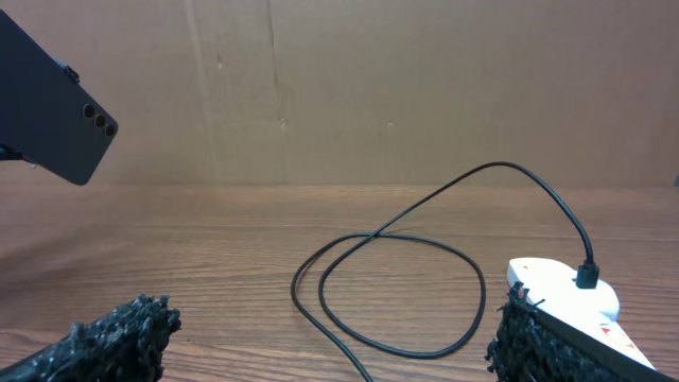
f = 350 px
Question: Quick one: depth of the white adapter?
A) 116.7 cm B) 56.2 cm C) 27.0 cm D) 13.0 cm
Answer: C

Question: Tell me which way, left or right, the TCP should go for the white adapter.
A) left B) right
Answer: B

